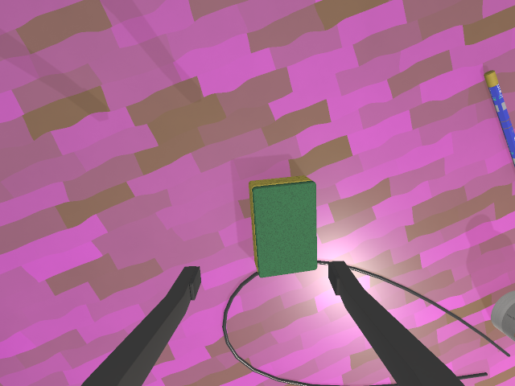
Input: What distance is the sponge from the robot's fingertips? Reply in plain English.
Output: Approximately 0.105 metres.
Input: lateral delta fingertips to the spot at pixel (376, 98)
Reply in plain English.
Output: It comes to 0.108 metres to the right.
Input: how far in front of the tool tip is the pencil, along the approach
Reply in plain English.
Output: 0.162 metres.
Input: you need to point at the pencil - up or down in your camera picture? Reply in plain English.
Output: Up.
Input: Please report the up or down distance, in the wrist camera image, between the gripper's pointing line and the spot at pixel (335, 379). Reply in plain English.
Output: Go 0.229 metres down.
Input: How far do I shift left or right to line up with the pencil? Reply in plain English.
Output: That's 0.241 metres to the right.
